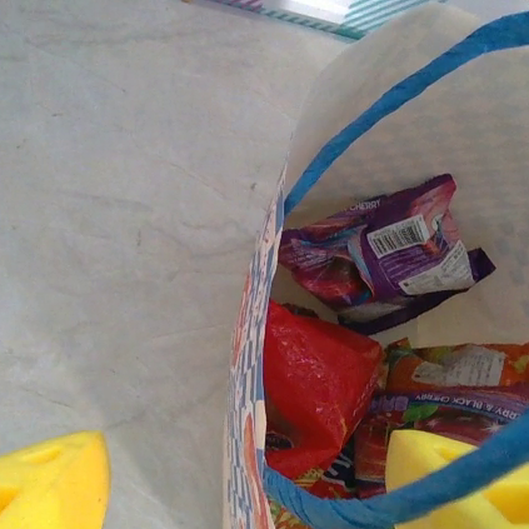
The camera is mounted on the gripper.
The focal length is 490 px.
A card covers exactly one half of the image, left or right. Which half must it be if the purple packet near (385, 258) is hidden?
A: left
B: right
B

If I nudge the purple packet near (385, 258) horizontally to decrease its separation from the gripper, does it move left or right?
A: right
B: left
B

